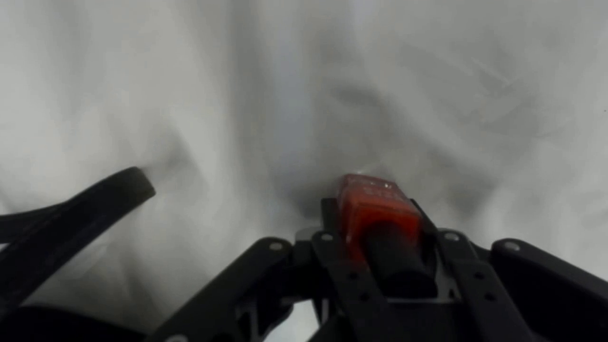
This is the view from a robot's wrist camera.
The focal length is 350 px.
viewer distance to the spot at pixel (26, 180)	18 cm
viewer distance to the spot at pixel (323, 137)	17 cm
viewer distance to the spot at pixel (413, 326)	9 cm
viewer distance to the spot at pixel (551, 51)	16 cm
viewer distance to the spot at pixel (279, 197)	18 cm
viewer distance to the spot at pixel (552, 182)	18 cm
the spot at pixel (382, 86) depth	16 cm
